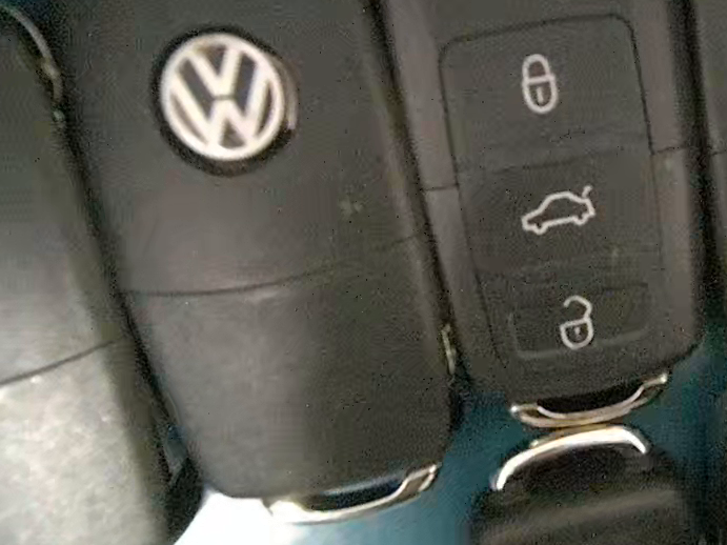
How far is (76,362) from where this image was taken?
8.9 cm

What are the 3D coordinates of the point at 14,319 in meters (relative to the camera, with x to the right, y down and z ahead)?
(-0.033, 0.004, 0.088)

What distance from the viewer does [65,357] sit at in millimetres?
89

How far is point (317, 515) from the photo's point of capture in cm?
9.3

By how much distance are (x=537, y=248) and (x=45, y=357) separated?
0.170 feet

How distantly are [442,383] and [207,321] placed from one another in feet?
0.085

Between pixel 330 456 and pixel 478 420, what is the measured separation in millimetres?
24

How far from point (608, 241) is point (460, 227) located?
17 millimetres

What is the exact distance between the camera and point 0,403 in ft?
0.297

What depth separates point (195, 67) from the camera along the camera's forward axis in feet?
0.256

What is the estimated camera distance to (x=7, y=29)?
0.081 m

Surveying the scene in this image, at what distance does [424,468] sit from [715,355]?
0.132 ft

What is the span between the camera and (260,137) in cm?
7.9

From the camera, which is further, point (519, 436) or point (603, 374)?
point (519, 436)

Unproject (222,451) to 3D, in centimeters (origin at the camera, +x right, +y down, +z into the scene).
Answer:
(-1.4, 1.9, 9.1)

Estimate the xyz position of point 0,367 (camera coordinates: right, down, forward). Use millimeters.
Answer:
(-34, 9, 89)

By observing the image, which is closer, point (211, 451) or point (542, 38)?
point (542, 38)

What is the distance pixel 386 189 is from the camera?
0.259 ft

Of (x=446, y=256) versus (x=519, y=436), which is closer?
(x=446, y=256)

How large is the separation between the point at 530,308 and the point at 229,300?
1.27 inches

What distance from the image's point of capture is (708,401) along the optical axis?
90mm
